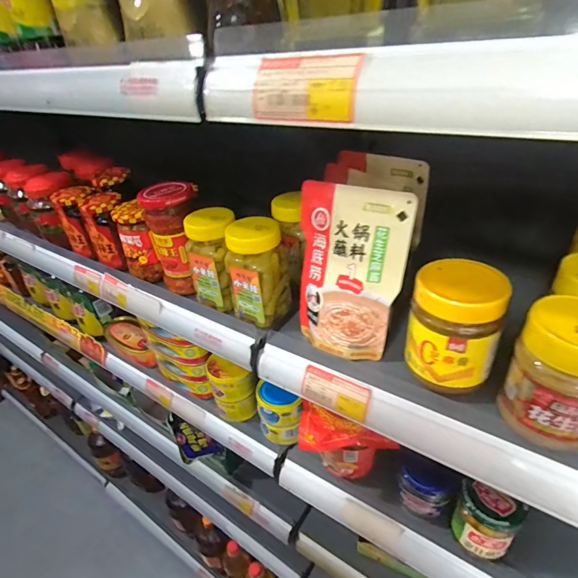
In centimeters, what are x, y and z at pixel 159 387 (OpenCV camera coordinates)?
(-22.8, 17.4, 68.1)

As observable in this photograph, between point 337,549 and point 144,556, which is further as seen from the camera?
point 144,556

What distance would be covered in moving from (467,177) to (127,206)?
0.45m

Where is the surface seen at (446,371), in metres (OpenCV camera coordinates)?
(0.133, 0.069, 0.326)

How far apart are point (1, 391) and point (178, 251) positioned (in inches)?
78.04

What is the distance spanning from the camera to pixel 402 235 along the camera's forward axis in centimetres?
33.1

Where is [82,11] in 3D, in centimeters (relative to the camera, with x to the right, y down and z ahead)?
(-19.1, -25.8, 35.8)

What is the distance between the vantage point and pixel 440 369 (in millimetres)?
327

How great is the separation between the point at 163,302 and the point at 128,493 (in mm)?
1267

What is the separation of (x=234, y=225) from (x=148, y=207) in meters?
0.12

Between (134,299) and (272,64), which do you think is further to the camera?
(134,299)

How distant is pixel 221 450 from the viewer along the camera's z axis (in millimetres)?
750

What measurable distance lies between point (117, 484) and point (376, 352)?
150.4cm

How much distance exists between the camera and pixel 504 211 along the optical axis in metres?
0.51

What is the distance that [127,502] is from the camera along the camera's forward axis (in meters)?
1.46

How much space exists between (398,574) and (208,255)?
604 mm

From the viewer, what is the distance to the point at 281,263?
42.5 cm

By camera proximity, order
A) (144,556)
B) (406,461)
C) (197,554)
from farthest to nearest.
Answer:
1. (144,556)
2. (197,554)
3. (406,461)

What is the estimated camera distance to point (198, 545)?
1.15 meters

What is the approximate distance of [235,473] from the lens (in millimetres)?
769

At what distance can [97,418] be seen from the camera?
47.61 inches

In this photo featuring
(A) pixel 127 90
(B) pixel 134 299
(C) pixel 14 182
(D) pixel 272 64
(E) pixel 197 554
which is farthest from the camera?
(E) pixel 197 554

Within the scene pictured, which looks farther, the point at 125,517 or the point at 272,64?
the point at 125,517
